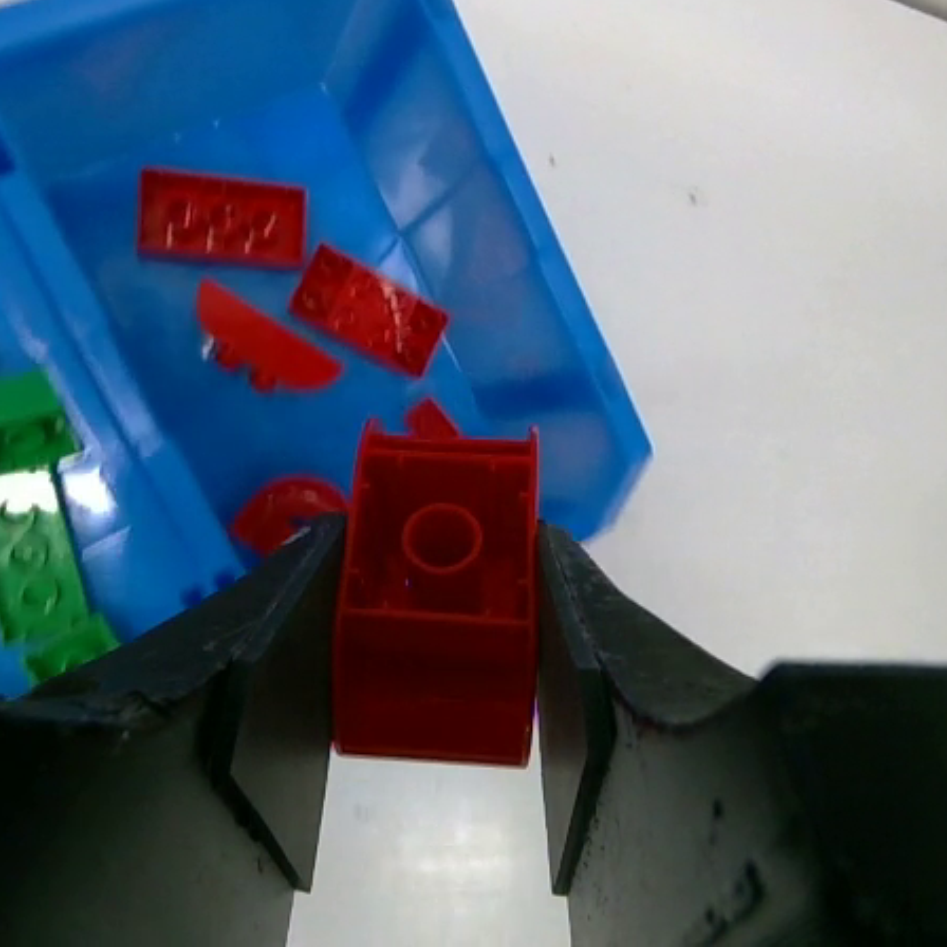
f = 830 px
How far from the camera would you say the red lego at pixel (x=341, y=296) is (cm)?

34.6cm.

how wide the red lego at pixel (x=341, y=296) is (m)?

0.031m.

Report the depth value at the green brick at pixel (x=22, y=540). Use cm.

31.1cm.

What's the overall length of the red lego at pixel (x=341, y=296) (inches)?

2.5in.

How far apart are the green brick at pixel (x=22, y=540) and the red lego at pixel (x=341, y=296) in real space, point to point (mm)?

155mm.

